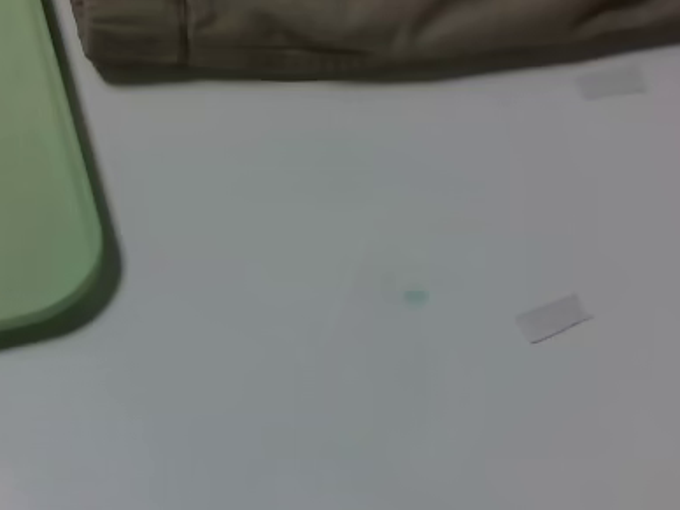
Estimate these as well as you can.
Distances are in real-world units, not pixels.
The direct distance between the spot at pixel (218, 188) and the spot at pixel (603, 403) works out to 17 cm.
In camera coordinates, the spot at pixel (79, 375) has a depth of 38 cm.
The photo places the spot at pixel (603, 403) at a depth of 39 cm.
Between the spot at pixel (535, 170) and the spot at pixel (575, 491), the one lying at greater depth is the spot at pixel (535, 170).
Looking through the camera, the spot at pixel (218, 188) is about 43 cm away.
